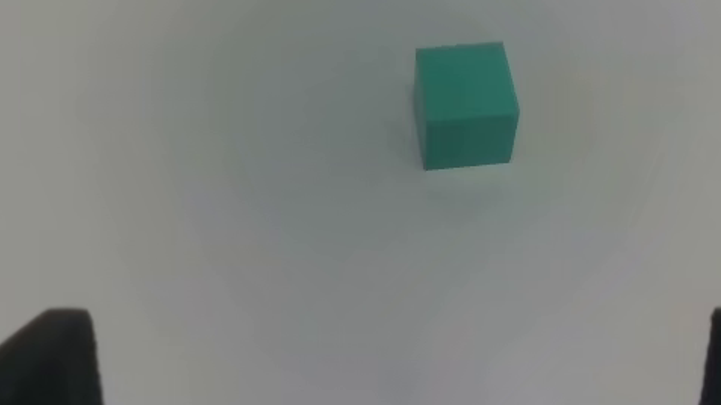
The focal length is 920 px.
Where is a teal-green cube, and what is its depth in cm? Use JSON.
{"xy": [466, 105], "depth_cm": 39.5}
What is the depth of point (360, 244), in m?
0.403
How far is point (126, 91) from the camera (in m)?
0.452
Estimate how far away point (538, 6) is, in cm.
48.2
